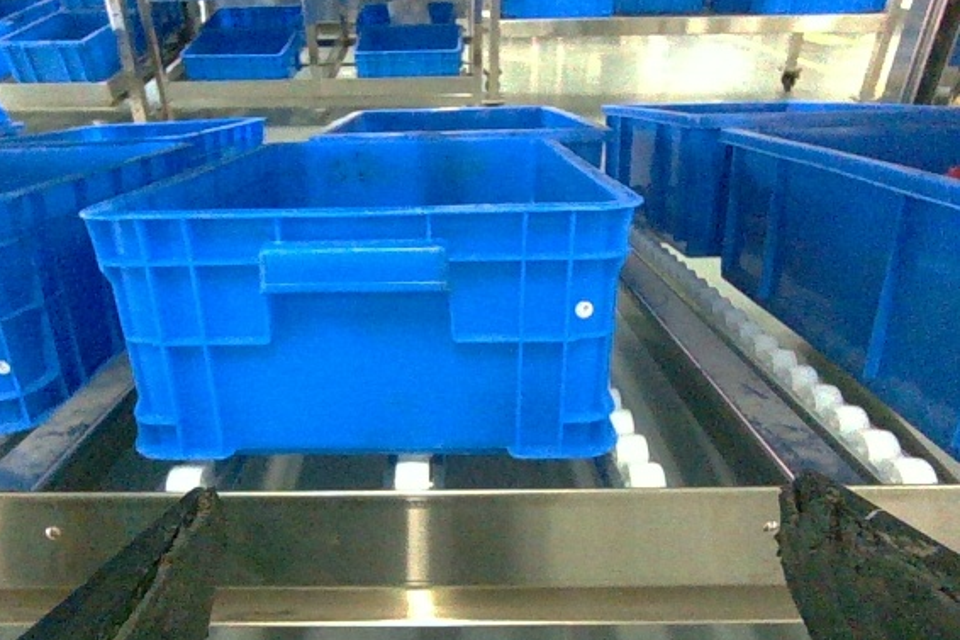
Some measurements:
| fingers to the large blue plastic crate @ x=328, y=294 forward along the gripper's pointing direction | 27 centimeters. |
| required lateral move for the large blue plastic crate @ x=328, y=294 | Left. |
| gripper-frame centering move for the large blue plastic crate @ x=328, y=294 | 7 centimeters left, 10 centimeters down. |
